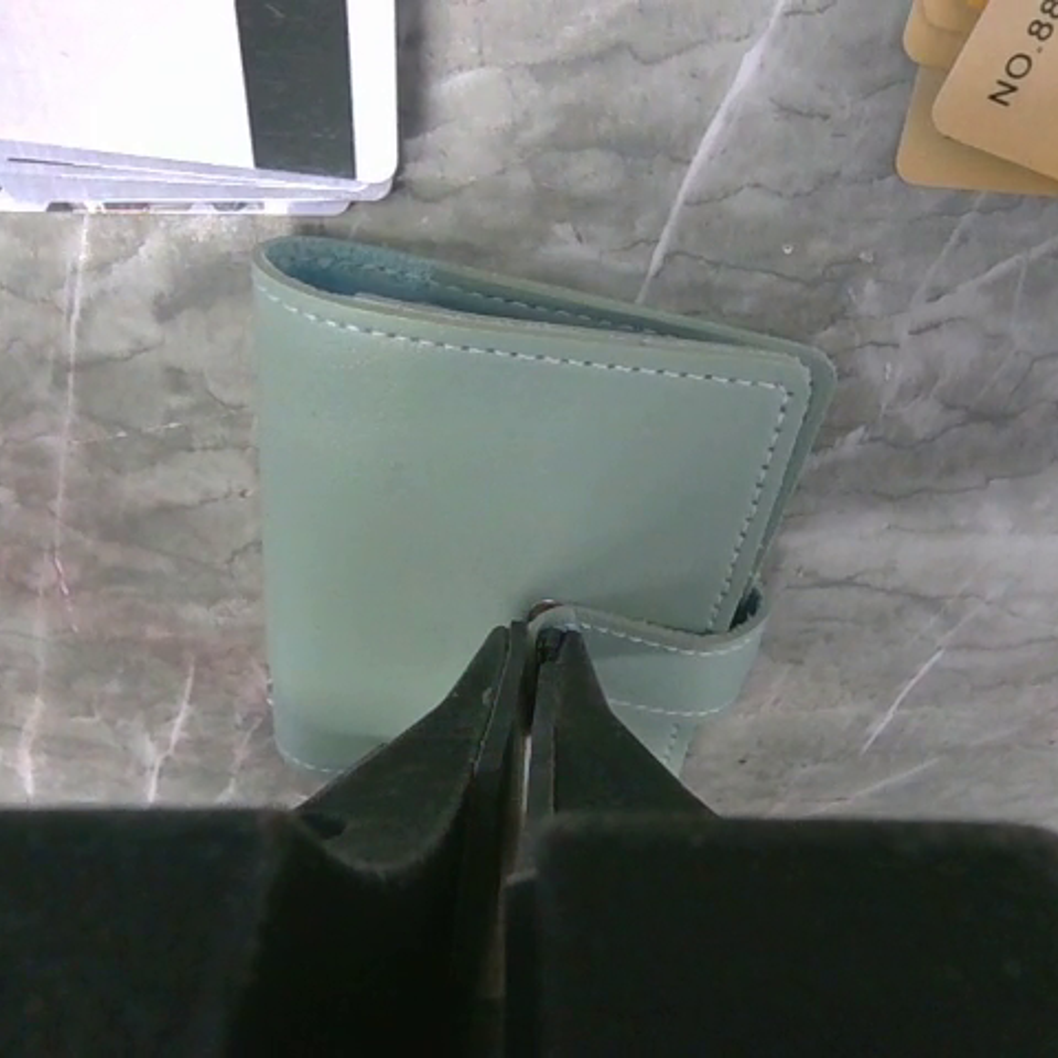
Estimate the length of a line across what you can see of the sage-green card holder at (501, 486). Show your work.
Physical span ≈ 8.1 cm
Opposite edges: (258, 489), (767, 605)
Span in pixels = √((767 − 258)² + (605 − 489)²) = 522 px
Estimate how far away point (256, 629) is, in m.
0.18
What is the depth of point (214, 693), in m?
0.20
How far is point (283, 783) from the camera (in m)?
0.21
